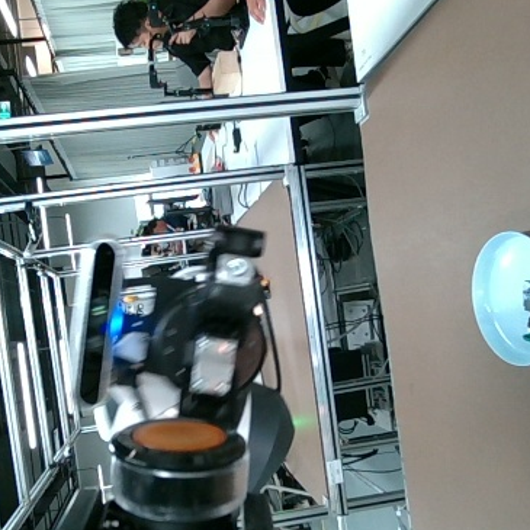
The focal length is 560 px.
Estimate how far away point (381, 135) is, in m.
1.129
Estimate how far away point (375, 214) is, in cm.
120.9
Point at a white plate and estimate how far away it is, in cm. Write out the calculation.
Position in the image: (514, 259)
Opposite edges: (521, 233), (521, 365)
Apparent span = 365 - 233 = 132 px
Actual span ≈ 17.9 cm
Distance = focal length * actual span / apparent span = 560 * 17.9 / 132 = 75.9 cm
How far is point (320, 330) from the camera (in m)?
1.888
